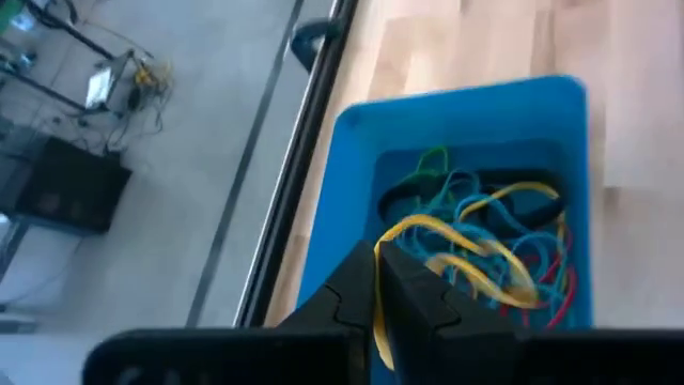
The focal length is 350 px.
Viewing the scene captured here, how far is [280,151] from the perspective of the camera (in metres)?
1.737

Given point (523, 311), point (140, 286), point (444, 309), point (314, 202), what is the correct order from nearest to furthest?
1. point (444, 309)
2. point (523, 311)
3. point (314, 202)
4. point (140, 286)

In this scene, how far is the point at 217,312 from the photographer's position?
1562 millimetres

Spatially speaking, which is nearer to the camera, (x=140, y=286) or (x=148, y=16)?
(x=140, y=286)

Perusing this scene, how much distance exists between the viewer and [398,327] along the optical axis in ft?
0.266

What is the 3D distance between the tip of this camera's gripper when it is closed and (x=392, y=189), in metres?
0.211

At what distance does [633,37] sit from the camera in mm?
275

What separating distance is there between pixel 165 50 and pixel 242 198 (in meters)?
1.867

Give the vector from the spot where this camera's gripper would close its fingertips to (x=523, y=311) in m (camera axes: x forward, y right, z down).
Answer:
(0.129, 0.113, 0.061)

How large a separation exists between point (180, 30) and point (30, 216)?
1.785 m

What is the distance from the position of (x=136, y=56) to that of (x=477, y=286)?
3.526m

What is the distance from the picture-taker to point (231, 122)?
2040mm

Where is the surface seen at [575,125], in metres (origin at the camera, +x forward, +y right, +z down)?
(0.237, 0.159, -0.048)

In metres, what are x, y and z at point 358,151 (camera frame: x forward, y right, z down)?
(0.331, 0.013, -0.042)

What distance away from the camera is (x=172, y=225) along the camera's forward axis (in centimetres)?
196.3

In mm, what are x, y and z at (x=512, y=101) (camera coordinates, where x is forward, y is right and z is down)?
(252, 123, -69)

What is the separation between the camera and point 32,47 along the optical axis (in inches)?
129.45

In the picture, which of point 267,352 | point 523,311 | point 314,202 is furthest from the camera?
point 314,202

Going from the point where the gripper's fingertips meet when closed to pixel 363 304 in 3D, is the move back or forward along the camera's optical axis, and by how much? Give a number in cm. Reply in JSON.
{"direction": "back", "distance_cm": 4.4}

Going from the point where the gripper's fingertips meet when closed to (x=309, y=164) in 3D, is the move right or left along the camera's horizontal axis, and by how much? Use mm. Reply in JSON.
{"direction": "left", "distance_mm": 51}

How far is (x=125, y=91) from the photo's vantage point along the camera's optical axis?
279.2 centimetres

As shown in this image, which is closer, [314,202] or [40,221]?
[314,202]

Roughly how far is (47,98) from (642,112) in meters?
4.103

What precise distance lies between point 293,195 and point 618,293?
0.952ft

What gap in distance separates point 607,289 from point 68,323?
9.106 feet

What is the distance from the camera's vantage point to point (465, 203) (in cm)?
26.6

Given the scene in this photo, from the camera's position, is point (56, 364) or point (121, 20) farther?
point (121, 20)
